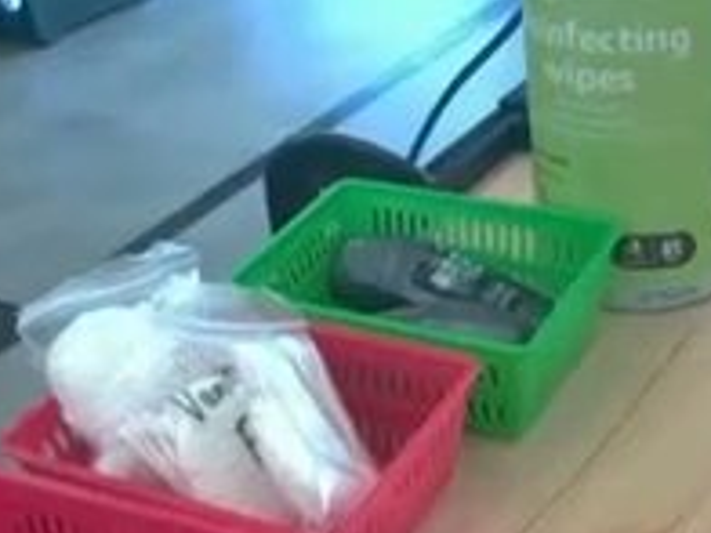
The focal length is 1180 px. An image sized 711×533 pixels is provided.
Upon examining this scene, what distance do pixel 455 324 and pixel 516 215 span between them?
69 mm

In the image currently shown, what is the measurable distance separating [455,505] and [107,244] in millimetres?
2171

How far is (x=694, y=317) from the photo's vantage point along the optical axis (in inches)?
22.00

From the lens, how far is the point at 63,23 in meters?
3.79

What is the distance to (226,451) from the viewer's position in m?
0.44

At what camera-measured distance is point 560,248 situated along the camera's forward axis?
0.55 m

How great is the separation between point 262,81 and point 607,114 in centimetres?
280.5

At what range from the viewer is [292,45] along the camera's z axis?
349.6 centimetres

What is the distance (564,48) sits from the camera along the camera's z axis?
519 millimetres

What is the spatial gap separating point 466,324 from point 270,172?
8.80 inches

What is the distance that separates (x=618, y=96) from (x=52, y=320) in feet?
0.83

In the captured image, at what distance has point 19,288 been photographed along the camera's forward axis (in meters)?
2.45

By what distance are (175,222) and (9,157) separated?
0.62 m

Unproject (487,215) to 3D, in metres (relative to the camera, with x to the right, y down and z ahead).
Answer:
(0.065, -0.024, 0.567)

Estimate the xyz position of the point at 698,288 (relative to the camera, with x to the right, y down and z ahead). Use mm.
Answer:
(169, 10, 563)

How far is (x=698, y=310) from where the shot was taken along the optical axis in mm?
565

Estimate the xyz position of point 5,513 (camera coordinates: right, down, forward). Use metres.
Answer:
(-0.124, 0.090, 0.436)

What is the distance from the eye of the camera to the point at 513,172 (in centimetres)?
70.8
